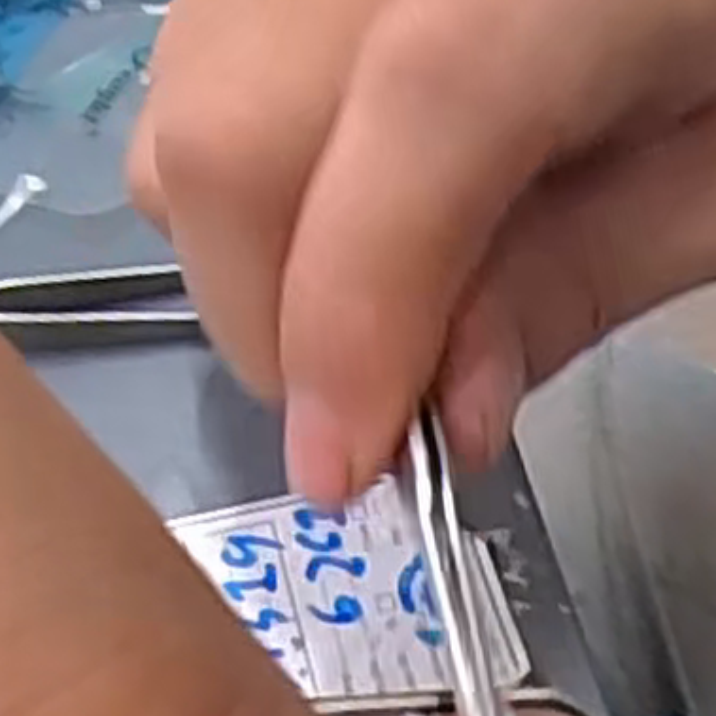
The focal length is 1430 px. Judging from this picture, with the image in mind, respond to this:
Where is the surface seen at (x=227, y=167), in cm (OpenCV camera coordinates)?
(-1.4, -2.1, 15.4)

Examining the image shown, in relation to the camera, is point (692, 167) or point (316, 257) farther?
point (692, 167)

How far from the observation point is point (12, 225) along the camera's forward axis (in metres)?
0.251

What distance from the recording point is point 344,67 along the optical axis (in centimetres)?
14.7

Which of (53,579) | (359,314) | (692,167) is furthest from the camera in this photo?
(692,167)

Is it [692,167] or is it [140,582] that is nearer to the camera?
[140,582]

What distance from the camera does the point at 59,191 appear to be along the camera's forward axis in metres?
0.254

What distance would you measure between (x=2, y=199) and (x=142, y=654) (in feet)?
0.649

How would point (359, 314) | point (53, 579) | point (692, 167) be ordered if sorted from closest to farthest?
point (53, 579) → point (359, 314) → point (692, 167)

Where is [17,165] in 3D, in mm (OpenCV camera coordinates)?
(-63, -36, 259)

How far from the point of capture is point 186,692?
2.68 inches

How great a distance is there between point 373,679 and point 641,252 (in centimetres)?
6.9

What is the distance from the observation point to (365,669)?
20.1cm

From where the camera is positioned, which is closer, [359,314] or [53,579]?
[53,579]

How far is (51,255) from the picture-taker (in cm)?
24.8

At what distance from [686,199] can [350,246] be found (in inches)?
2.33

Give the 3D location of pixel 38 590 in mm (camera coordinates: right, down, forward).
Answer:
(-15, 11, 69)

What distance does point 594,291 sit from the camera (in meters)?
0.181

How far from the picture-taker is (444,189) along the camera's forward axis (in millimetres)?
144

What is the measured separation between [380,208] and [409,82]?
0.013 metres

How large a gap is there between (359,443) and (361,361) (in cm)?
1.0

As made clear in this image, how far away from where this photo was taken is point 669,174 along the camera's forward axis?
0.184 meters
